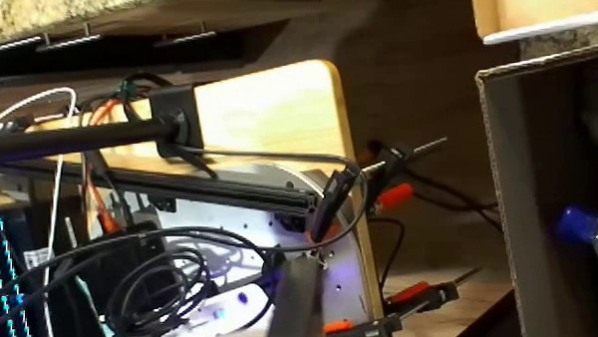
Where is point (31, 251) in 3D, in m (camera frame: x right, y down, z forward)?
(-0.359, 0.115, 1.038)

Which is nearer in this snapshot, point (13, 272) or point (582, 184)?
point (582, 184)

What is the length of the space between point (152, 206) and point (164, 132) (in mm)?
109

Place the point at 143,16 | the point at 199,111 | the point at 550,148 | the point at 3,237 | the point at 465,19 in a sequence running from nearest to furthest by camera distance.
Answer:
the point at 550,148
the point at 199,111
the point at 3,237
the point at 143,16
the point at 465,19

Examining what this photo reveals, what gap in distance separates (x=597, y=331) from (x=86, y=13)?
2.795ft

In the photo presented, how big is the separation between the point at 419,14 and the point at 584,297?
51.17 inches

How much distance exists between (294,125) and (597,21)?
336 mm

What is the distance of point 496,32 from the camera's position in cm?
71.9

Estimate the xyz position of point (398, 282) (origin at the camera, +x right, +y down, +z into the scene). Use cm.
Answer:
(26.5, 30.5, 192.0)

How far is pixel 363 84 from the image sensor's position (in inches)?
75.09

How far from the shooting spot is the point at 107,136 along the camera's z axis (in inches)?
33.65

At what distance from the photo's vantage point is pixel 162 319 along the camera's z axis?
865mm

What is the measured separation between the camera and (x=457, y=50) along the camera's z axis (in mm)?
1732

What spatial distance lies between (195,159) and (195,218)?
75mm

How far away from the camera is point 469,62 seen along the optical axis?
1715 mm

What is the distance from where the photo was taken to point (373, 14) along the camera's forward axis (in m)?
1.85

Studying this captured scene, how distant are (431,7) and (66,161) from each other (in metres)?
1.02

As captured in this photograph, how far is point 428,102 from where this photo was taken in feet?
5.91

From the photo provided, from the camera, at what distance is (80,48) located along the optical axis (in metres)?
1.63

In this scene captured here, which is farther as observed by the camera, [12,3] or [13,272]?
[12,3]

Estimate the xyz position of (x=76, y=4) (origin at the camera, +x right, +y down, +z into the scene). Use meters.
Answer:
(-0.319, -0.236, 1.130)

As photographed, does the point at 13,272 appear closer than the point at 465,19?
Yes

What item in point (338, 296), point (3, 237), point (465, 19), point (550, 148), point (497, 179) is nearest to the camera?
point (497, 179)
